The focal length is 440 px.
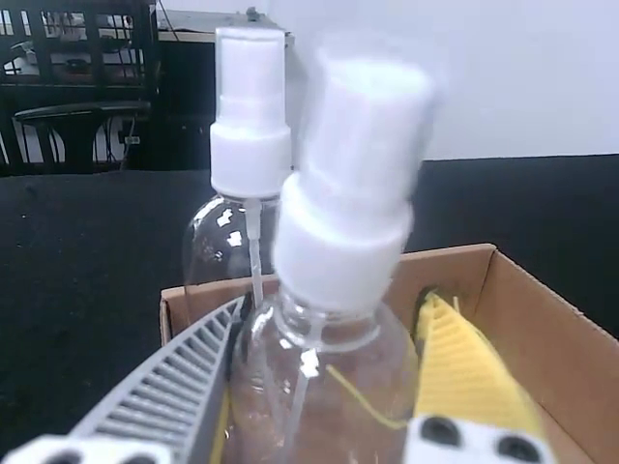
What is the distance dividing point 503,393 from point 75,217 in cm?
34.3

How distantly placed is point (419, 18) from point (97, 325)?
1201 millimetres

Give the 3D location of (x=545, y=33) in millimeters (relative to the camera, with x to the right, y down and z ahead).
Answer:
(474, -376, 847)

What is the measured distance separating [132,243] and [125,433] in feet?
0.86

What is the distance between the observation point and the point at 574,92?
2.639 ft

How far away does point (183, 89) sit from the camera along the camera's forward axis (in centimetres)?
171.4

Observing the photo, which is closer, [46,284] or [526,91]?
[46,284]

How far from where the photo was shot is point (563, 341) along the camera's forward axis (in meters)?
0.19

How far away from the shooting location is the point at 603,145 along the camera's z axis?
0.77m

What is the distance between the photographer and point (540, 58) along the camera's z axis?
0.86 meters

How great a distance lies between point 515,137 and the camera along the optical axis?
36.90 inches

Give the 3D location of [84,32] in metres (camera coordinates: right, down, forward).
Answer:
(-0.590, -0.539, 1.212)

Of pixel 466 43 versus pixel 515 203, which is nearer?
pixel 515 203

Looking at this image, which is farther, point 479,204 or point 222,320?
point 479,204

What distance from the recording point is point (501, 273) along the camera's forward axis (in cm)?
21.3

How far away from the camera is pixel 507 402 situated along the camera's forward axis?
0.09 metres

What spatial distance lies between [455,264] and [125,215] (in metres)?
0.26

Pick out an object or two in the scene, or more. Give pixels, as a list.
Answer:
- capped bottle (329, 407)
